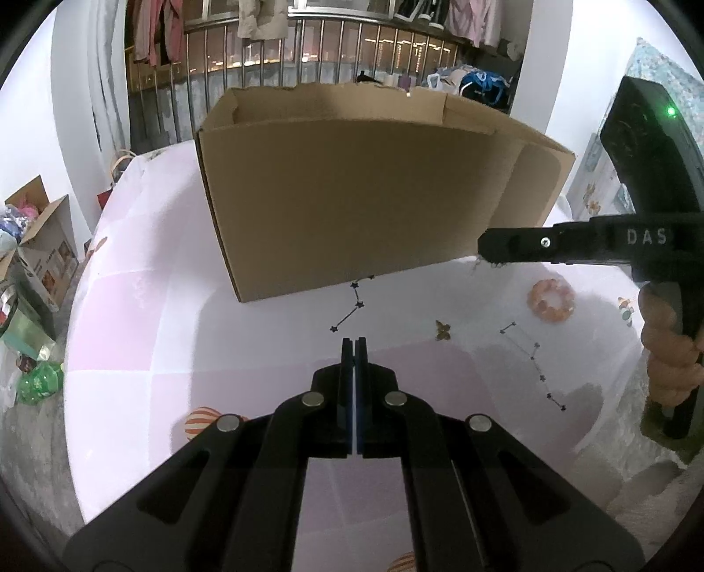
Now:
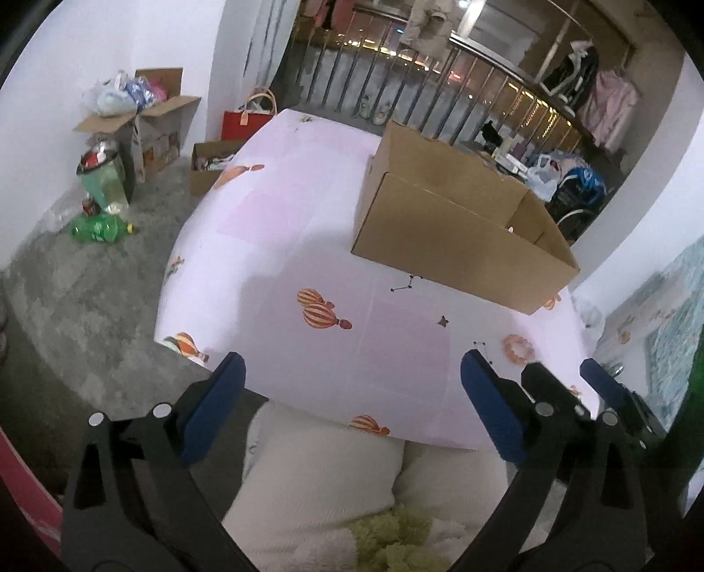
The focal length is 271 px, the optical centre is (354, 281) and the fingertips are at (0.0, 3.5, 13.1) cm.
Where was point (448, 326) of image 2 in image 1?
[453, 333]
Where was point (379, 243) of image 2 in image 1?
[272, 259]
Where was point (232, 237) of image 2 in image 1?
[83, 366]
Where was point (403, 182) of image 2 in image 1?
[227, 131]
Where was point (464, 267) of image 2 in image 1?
[436, 217]
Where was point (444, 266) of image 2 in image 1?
[400, 235]
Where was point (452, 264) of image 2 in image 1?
[412, 224]
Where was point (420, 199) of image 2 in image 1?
[280, 140]
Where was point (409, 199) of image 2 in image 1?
[261, 152]
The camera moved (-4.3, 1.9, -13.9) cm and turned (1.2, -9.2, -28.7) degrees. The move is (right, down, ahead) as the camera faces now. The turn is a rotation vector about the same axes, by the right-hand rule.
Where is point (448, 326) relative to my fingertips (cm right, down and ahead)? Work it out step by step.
In image 1: (453, 333)
Lens distortion: small
Corrected for the turn = (453, 333) rotated by (-1.2, 9.2, 28.7) degrees = (462, 398)
Disparity in y = 398 - 326 = 72 px
Pixels from centre = 398 - 281 = 117 px
Depth = (focal length * move down - pixels from centre * move ahead) / disparity = (271 * 1.9 - 117 * (-13.9)) / 72 = (514.9 - (-1626.3)) / 72 = 2141.2 / 72 = 29.7 cm
Right of the camera ≈ 10.8 cm
Down from the camera ≈ 5.2 cm
From the fingertips = (right, down, depth) - fingertips = (10.8, 5.2, 29.7) - (0.0, 3.5, 13.1) = (10.8, 1.7, 16.6) cm
If I closed now, would that point be between the fingertips? no
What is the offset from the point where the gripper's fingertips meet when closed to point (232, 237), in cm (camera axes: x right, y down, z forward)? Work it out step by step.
In image 1: (83, 366)
Lens distortion: too large to triangulate
Depth by eye ≈ 27.9 cm
Right of the camera ≈ -13.6 cm
Down from the camera ≈ -4.8 cm
From the fingertips = (right, down, depth) - fingertips = (-13.6, -4.8, 27.9) - (0.0, 3.5, 13.1) = (-13.6, -8.3, 14.8) cm
If I closed now, would that point be between the fingertips? no
